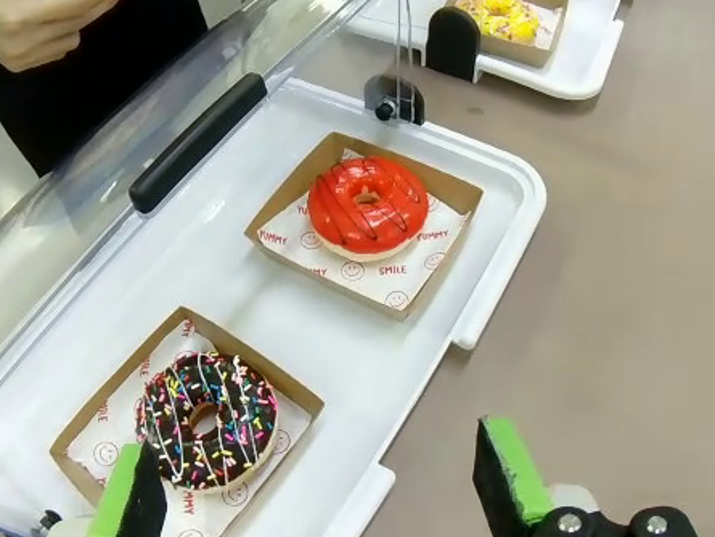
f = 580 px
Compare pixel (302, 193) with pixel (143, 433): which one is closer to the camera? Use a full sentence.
Of pixel (302, 193) and pixel (143, 433), nearest the camera position is pixel (143, 433).
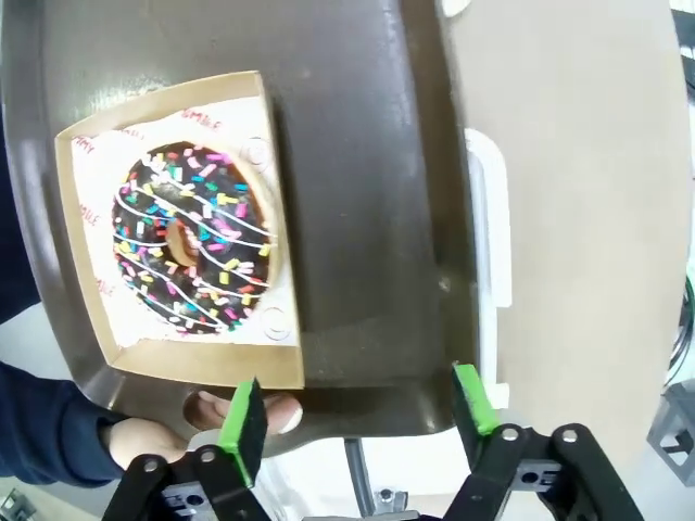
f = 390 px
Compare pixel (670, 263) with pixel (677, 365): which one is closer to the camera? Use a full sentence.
Of pixel (670, 263) and pixel (677, 365), nearest the camera position is pixel (670, 263).
